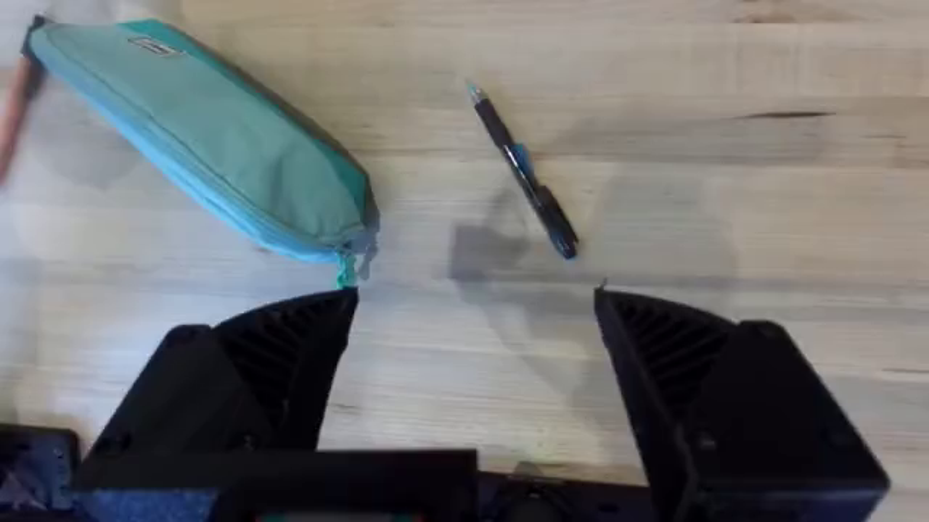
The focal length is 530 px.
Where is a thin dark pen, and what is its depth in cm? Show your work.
Pixel: (523, 171)
Edges: (476, 86), (574, 255)
Apparent size = √((574 − 476)² + (255 − 86)²) = 195 px
Real size ≈ 13.9 cm
Depth = focal length × real size / apparent size = 530 × 13.9 / 195 = 37.8 cm
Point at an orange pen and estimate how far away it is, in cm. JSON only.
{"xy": [21, 90], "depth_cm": 41.6}
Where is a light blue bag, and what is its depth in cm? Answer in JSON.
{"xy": [203, 138], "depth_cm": 31.7}
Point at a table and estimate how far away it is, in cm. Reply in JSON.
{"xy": [755, 131], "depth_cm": 35.9}
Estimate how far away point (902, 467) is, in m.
0.380
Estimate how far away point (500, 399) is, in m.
0.411
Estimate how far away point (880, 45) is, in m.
0.343
